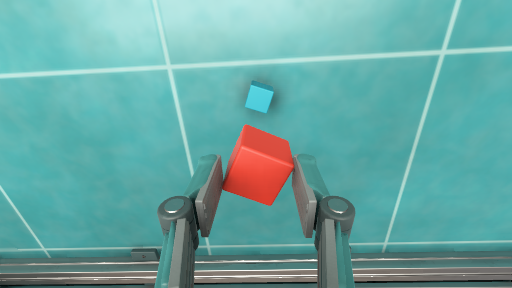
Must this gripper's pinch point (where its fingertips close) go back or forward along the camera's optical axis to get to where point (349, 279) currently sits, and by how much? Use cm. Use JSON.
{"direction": "back", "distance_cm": 5.8}

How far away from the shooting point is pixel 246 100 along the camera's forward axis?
12.89 inches

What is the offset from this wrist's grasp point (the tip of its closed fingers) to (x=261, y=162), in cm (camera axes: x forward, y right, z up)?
(-0.3, 0.3, 1.2)

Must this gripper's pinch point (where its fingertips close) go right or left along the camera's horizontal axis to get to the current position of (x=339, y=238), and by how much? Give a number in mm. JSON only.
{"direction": "right", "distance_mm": 30}

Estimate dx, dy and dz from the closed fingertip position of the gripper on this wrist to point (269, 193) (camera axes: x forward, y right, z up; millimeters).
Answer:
(7, 8, -8)

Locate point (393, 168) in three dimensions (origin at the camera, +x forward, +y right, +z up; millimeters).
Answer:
(414, 253, -45)

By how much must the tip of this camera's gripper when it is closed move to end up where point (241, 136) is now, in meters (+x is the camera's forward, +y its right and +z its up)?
(0.009, -0.010, 0.028)

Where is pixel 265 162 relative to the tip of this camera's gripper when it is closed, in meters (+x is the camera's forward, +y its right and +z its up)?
(-0.003, 0.005, 0.012)

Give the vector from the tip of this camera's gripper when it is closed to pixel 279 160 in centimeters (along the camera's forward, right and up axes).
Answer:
(-0.3, 1.3, 1.4)

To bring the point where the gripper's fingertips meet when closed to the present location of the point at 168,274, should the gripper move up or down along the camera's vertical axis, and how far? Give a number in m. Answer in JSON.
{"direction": "down", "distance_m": 0.019}

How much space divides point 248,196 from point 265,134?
43mm

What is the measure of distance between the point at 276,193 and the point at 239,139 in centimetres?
4.2

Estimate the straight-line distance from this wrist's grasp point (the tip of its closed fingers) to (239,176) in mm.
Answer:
11

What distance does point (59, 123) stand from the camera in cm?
38.8

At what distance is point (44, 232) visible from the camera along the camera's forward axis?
0.513m

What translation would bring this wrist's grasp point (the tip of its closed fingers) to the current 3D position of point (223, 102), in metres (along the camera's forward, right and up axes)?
(0.230, -0.053, 0.090)

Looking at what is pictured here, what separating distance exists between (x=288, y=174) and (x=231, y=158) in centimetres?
4.1

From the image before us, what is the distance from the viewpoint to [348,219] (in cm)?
9.1

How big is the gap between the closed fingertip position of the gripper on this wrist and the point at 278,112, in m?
0.250

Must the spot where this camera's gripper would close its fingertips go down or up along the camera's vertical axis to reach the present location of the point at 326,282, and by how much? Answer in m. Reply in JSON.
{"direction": "down", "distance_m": 0.020}
